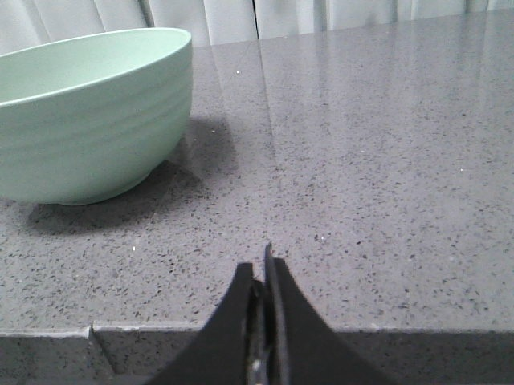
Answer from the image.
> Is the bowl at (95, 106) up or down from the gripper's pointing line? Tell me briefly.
It's up in the gripper's frame.
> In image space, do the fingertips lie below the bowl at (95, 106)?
Yes.
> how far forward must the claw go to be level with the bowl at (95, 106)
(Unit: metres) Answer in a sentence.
Along the gripper's pointing direction, the bowl at (95, 106) lies ahead of the fingertips by 0.122 metres.
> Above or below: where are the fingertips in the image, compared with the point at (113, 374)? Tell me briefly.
In the image, the fingertips are above the point at (113, 374).
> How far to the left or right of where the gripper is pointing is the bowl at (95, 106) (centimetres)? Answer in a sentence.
The sideways correction needed to align the end effector with the bowl at (95, 106) is 9.2 centimetres left.
